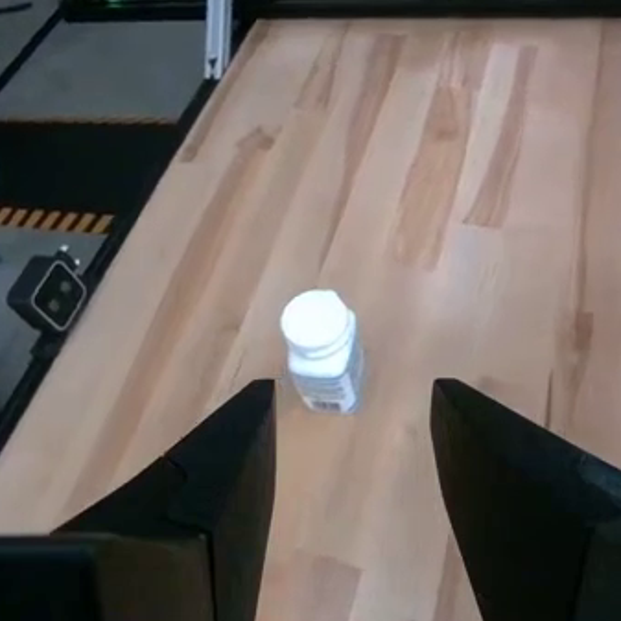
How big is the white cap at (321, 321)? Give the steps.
Actual size ~ 4.0 cm
Opposite edges: (281, 321), (349, 321)
Size in pixels = 349 - 281 = 68 px
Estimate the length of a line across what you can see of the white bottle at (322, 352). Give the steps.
Actual size ~ 4.3 cm
Opposite edges: (288, 358), (359, 346)
Size in pixels = sqrt((359 - 288)**2 + (358 - 346)**2) = 72 px
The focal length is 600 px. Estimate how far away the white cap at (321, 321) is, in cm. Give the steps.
Distance from the camera = focal length * actual size / size in pixels = 600 * 4.0 / 68 = 35.3 cm
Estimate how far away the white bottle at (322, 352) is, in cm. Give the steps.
Distance from the camera = focal length * actual size / size in pixels = 600 * 4.3 / 72 = 35.8 cm
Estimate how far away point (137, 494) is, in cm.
6.5
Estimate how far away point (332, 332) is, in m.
0.342
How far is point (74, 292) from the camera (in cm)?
48.5
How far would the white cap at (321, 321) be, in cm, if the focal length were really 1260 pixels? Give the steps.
Distance from the camera = focal length * actual size / size in pixels = 1260 * 4.0 / 68 = 74.1 cm
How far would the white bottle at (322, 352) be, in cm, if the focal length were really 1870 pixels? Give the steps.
Distance from the camera = focal length * actual size / size in pixels = 1870 * 4.3 / 72 = 111.7 cm
